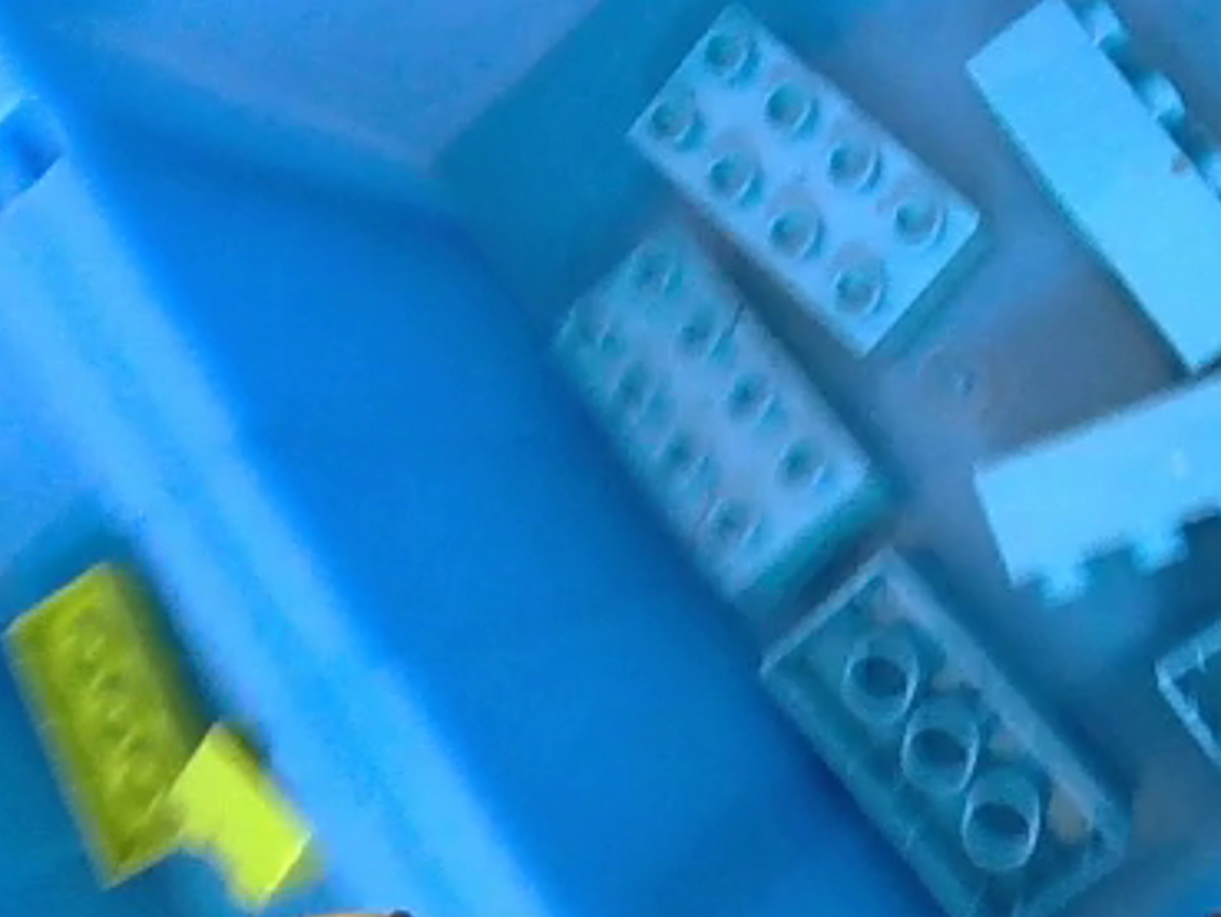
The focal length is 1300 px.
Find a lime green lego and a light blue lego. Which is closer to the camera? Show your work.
Lime green lego: at (114, 710), depth: about 29.4 cm
Light blue lego: at (1123, 481), depth: about 20.9 cm
Depths: 20.9 < 29.4
Answer: light blue lego
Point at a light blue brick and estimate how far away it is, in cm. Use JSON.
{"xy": [1136, 196], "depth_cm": 20.7}
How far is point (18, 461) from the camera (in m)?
0.279
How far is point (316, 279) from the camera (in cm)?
20.8
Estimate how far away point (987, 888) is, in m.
0.235
